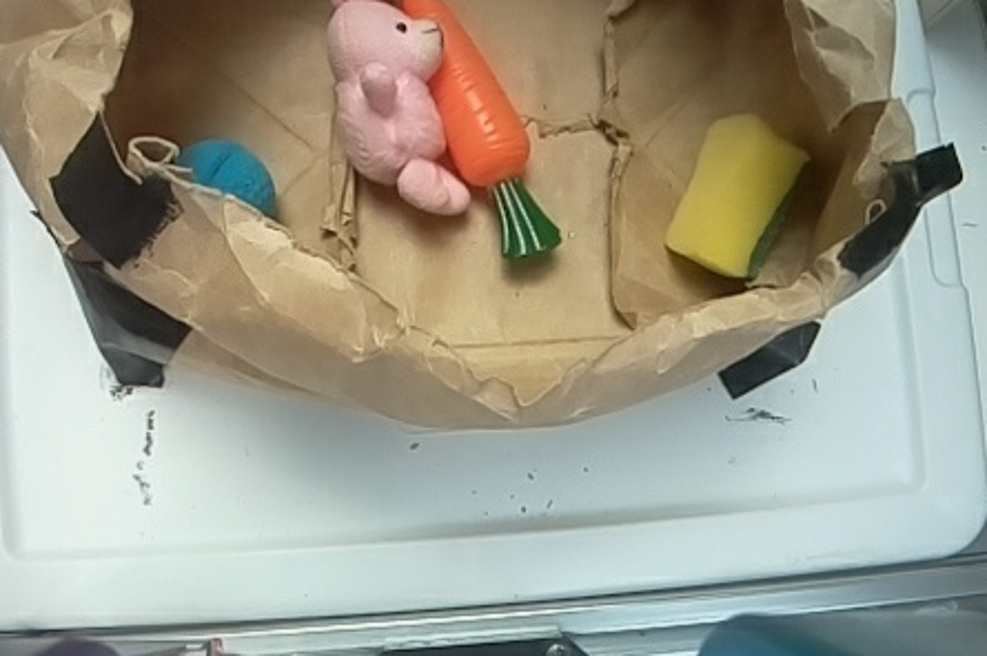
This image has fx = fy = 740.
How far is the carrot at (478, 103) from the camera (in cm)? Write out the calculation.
Actual size ≈ 2.5 cm
Edge pixels: (440, 116), (505, 95)
Size in pixels = √((505 - 440)² + (116 - 95)²) = 68 px
Depth = focal length × actual size / size in pixels = 740 × 2.5 / 68 = 27.2 cm
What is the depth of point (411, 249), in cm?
28.4
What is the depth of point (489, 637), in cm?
27.3
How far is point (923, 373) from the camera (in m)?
0.28
